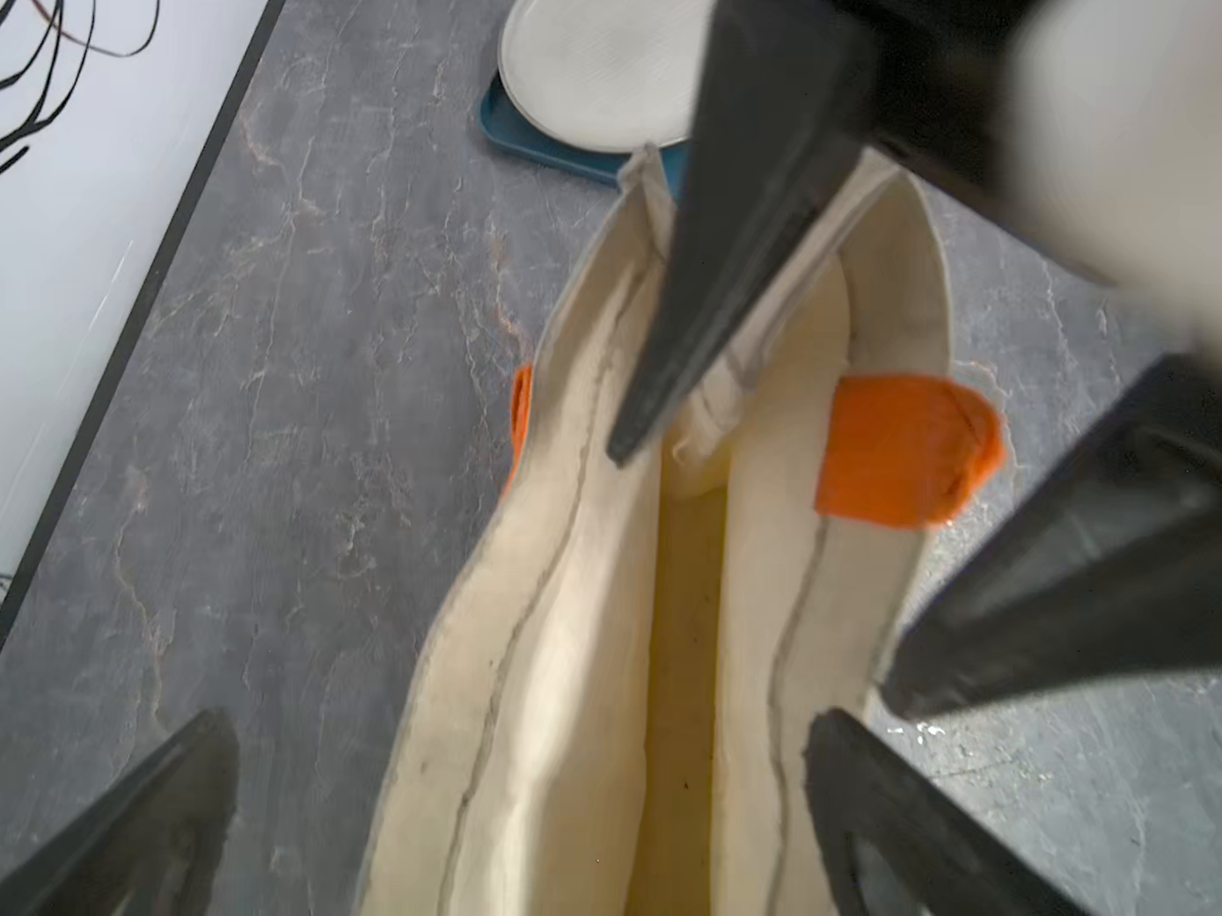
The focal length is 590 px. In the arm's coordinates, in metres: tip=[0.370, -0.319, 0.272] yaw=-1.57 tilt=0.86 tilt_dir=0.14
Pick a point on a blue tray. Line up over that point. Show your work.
Blue tray: pixel (511, 133)
Spot straight below the gripper: (601, 666)
Offset right in the image: about -0.053 m
Offset up in the image: about 0.360 m
Image right, in the arm's axes = (cos(yaw), sin(yaw)) = (cos(-1.57), sin(-1.57)) = (0.001, -1.000)
Image up, in the arm's axes = (-sin(yaw), cos(yaw)) = (1.000, 0.001)
Move = offset right * image right + offset up * image up = -0.053 * (0.001, -1.000) + 0.360 * (1.000, 0.001) = (0.360, 0.053) m
Goal = tip + move = (0.370, -0.319) + (0.360, 0.053) = (0.730, -0.266) m
Length of the move = sqrt(0.360^2 + 0.053^2) = 0.364 m
Already lined up (within 0.02 m)? 0.364 >= 0.02, so no
